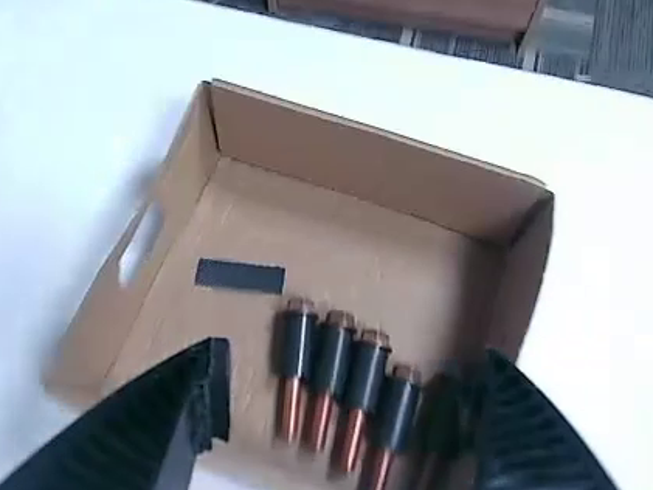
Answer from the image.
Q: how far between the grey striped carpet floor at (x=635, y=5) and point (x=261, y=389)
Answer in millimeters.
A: 1331 mm
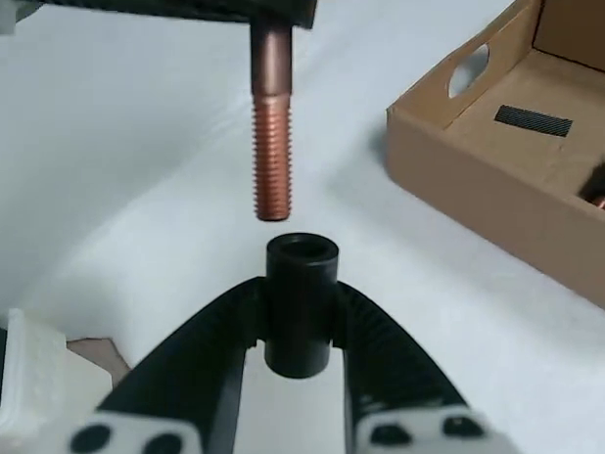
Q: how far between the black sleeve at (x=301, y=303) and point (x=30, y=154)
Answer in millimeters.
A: 383 mm
